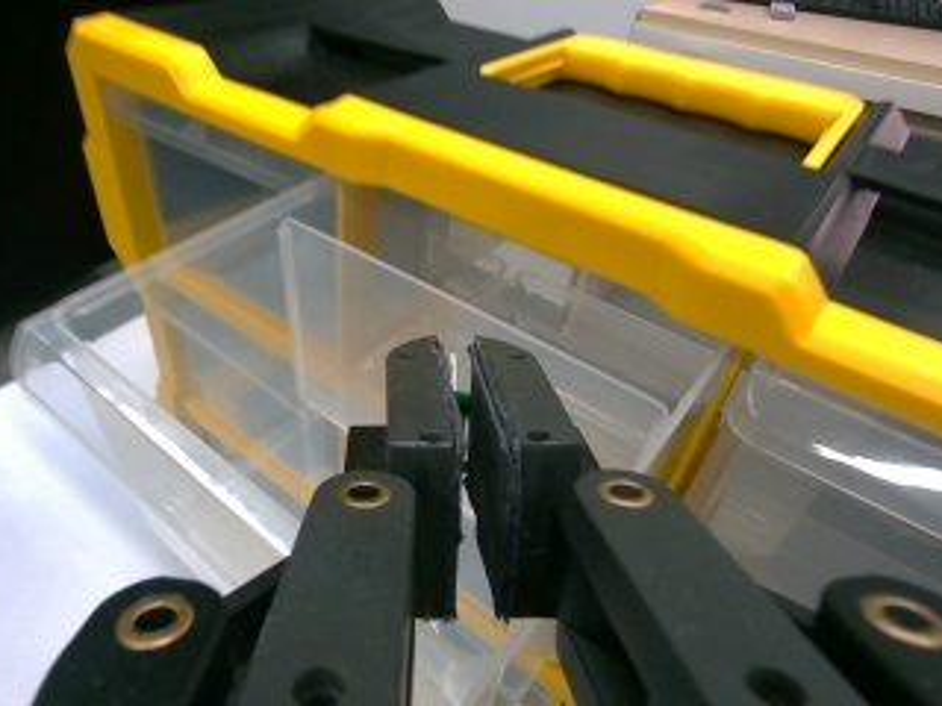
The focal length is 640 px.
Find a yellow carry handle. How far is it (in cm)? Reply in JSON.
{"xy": [675, 80], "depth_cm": 23.6}
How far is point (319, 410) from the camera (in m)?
0.228
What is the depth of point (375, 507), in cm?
6.9
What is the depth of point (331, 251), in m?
0.177
